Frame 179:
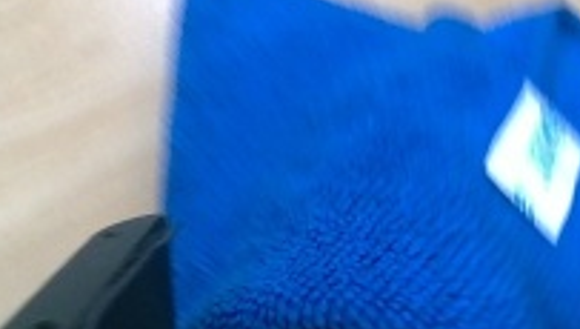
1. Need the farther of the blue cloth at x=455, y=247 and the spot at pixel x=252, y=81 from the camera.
spot at pixel x=252, y=81
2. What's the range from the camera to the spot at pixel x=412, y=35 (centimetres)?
17.4
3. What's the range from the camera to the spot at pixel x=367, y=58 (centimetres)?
16.8
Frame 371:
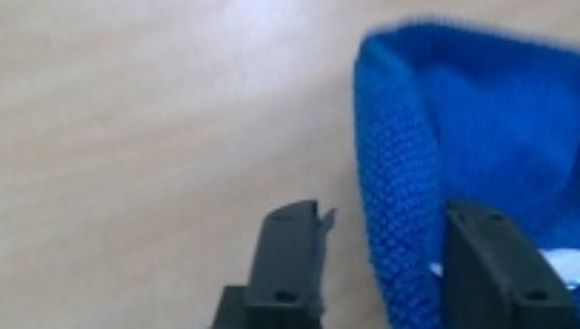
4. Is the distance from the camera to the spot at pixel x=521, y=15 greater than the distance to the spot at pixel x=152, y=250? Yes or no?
Yes
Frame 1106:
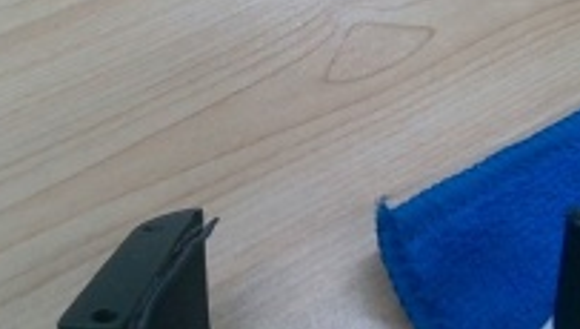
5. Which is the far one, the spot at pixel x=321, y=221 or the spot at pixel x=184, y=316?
spot at pixel x=321, y=221
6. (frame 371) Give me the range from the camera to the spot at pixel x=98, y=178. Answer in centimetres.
18.9
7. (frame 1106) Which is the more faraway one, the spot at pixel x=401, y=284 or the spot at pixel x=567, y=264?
spot at pixel x=401, y=284
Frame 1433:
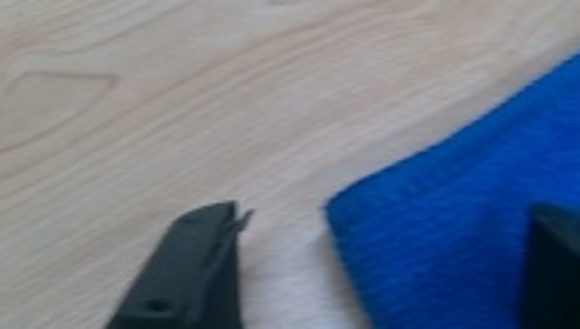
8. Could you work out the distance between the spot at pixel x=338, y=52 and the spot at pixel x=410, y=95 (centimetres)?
1.8
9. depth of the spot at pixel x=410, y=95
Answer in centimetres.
13.0
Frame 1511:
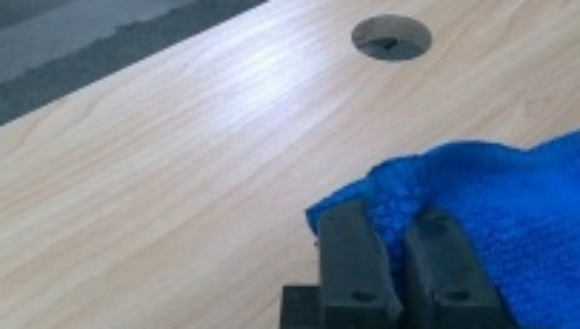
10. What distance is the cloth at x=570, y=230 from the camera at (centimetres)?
11.7
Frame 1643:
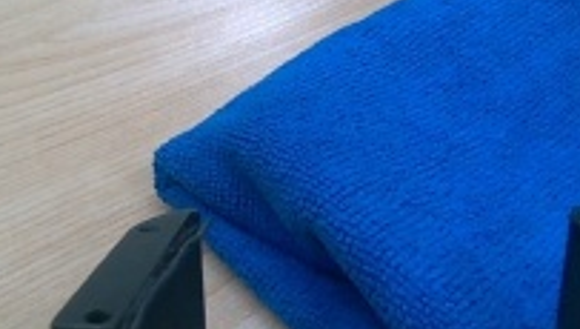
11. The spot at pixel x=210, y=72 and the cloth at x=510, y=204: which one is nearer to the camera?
cloth at x=510, y=204
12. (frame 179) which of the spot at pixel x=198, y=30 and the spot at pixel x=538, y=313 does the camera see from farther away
spot at pixel x=198, y=30
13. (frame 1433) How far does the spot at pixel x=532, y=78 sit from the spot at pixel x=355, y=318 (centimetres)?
6.7
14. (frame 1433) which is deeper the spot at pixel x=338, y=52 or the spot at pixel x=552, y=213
spot at pixel x=338, y=52
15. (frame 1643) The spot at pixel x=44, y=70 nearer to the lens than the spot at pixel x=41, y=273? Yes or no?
No
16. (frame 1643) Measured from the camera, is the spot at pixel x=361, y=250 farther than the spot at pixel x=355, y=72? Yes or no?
No
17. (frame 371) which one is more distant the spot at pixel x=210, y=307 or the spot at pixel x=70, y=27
spot at pixel x=70, y=27
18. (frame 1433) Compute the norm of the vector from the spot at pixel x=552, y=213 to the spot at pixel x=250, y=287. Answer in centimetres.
5.3
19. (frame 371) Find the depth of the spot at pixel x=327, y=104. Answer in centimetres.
21.3
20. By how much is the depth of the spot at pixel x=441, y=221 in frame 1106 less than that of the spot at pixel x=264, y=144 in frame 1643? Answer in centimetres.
2.2
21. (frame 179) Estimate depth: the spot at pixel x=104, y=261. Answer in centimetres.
8.0
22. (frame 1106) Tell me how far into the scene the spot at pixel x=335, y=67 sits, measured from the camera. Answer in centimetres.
14.7
